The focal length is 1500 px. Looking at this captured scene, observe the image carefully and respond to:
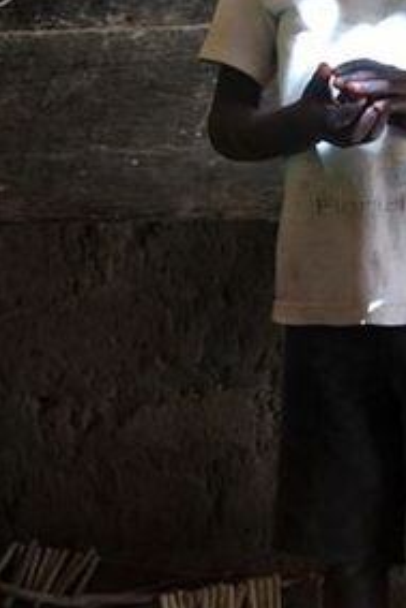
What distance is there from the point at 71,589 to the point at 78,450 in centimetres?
29

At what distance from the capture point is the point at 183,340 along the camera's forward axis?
3.16 m

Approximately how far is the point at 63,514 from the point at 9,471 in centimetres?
15

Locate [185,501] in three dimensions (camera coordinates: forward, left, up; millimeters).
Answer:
(3205, 36, -420)

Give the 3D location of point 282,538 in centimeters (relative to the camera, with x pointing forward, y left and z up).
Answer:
(217, -11, -34)

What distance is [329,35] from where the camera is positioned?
2056 mm

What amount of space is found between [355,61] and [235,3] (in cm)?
27

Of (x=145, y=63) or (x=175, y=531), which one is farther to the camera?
(x=175, y=531)

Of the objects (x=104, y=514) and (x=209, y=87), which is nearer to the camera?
(x=209, y=87)

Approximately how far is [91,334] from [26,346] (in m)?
0.14

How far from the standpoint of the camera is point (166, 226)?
3.13m

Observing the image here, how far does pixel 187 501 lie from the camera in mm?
3205

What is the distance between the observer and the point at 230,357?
3.16 metres

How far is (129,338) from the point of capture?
3.16 meters

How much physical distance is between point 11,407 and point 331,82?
4.89 ft

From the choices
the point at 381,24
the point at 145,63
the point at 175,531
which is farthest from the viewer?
the point at 175,531

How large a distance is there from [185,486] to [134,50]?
3.21 ft

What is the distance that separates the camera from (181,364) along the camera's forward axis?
10.4 ft

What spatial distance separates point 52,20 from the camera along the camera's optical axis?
2726mm

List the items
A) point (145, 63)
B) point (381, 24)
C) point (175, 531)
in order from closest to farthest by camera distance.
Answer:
point (381, 24) < point (145, 63) < point (175, 531)

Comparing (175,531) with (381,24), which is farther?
(175,531)

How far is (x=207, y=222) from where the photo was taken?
10.2 feet

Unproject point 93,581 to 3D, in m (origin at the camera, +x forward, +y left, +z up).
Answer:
(3.20, 0.23, -0.59)
